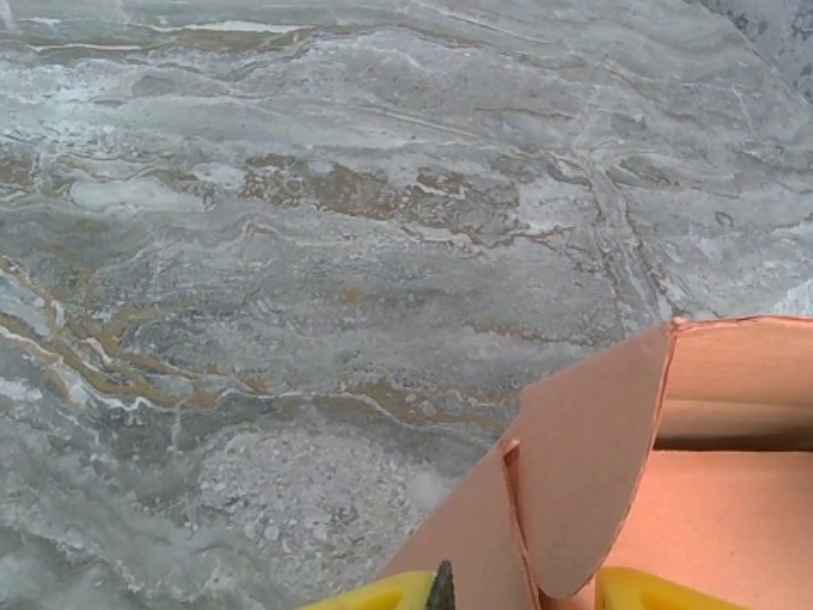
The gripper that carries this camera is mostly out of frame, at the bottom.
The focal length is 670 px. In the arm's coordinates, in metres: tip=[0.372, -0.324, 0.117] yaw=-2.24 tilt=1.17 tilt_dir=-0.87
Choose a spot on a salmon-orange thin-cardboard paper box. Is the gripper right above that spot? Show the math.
Salmon-orange thin-cardboard paper box: pixel (796, 469)
Spot straight below the gripper: (514, 608)
Gap right in the picture ≈ 0.058 m
Gap up in the picture ≈ 0.033 m
Picture right, in the arm's axes = (cos(yaw), sin(yaw)) = (cos(-2.24), sin(-2.24)) = (-0.620, -0.784)
Picture up, in the arm's axes = (-sin(yaw), cos(yaw)) = (0.784, -0.620)
Move = gap right * picture right + gap up * picture up = 0.058 * (-0.620, -0.784) + 0.033 * (0.784, -0.620) = (-0.010, -0.066) m
Target = tip + move = (0.372, -0.324) + (-0.010, -0.066) = (0.362, -0.390) m
Length of the move = sqrt((-0.010)^2 + (-0.066)^2) = 0.067 m
Lined up (within 0.02 m)? 0.067 >= 0.02, so no
